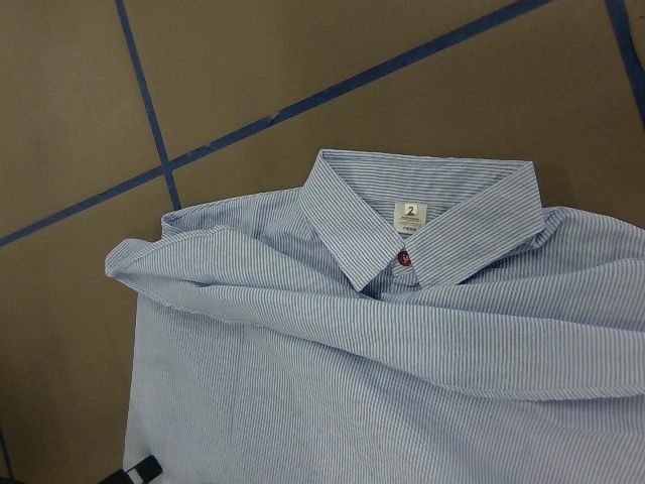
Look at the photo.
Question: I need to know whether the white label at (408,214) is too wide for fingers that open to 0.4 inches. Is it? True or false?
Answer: True

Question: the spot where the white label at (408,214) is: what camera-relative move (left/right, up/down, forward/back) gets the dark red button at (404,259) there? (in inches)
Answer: right 0.1 / up 1.4 / forward 0.0

